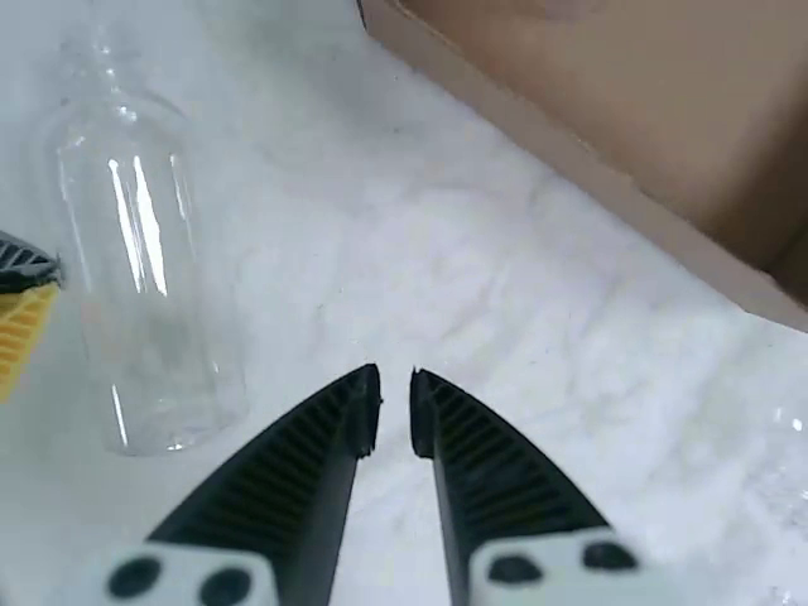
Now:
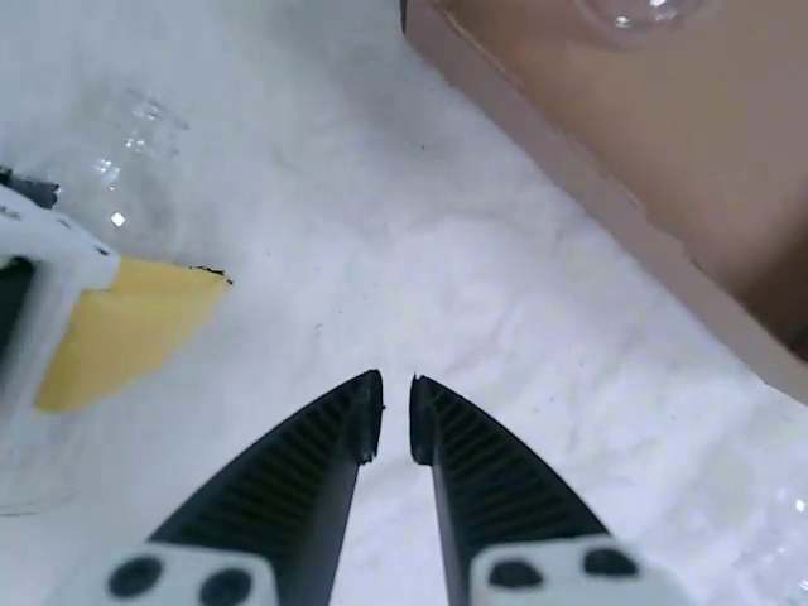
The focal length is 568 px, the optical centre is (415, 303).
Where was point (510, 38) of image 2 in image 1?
[463, 20]
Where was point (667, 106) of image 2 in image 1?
[616, 64]
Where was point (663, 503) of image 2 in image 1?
[665, 438]
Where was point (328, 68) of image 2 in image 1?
[302, 69]
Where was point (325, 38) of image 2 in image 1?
[295, 42]
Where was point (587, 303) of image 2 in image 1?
[567, 256]
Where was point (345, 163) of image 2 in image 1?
[327, 153]
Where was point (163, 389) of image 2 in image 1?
[187, 382]
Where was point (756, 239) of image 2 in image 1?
[718, 177]
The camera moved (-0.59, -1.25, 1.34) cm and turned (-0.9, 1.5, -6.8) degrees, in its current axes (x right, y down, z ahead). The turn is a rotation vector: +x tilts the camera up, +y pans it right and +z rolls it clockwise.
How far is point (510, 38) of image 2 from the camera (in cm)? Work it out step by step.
In image 1: (463, 20)
Lens distortion: small
Without the rotation = (463, 20) rotated by (0.9, -1.5, 6.8) degrees = (482, 16)
Shift in x = 482 − 510 = -28 px
Pixels from centre = 482 − 415 = 67 px
Depth = (focal length × move right − pixels from centre × move ahead) / shift = (568 × (-0.59) − 67 × 1.34) / (-28) = (-335.12 − 89.78) / (-28) = -424.9 / (-28) = 15.2 cm
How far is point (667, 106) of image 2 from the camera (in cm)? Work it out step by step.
In image 1: (616, 64)
Lens distortion: small
Without the rotation = (616, 64) rotated by (0.9, -1.5, 6.8) degrees = (628, 80)
Shift in x = 628 − 667 = -39 px
Pixels from centre = 628 − 415 = 213 px
Depth = (focal length × move right − pixels from centre × move ahead) / shift = (568 × (-0.59) − 213 × 1.34) / (-39) = (-335.12 − 285.42) / (-39) = -620.54 / (-39) = 15.9 cm
